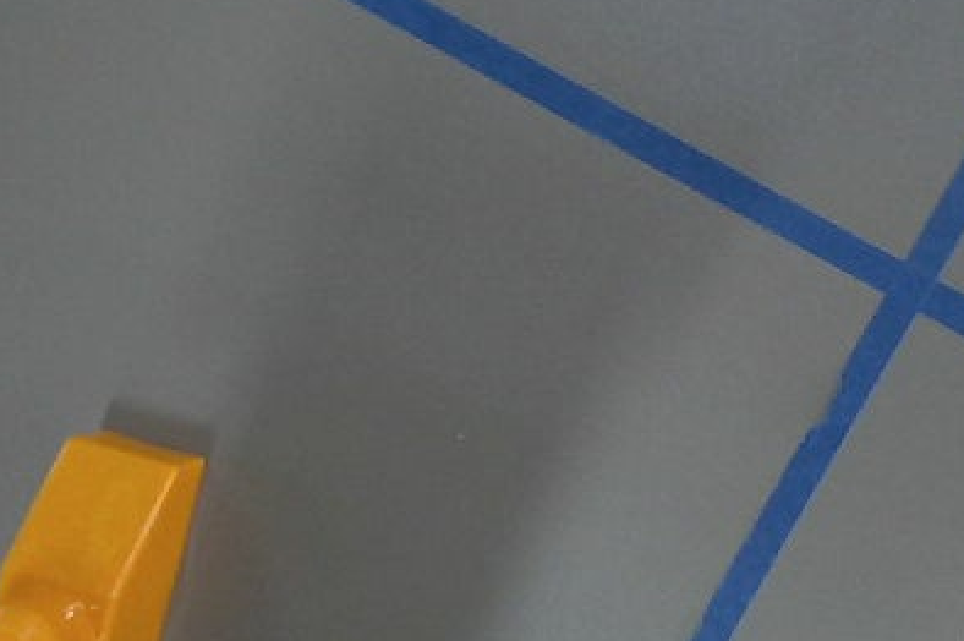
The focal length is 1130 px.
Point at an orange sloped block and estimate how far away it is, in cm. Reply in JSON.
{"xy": [77, 581], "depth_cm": 28.7}
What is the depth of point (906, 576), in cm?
31.6
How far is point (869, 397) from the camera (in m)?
0.313
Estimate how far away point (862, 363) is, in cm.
31.2
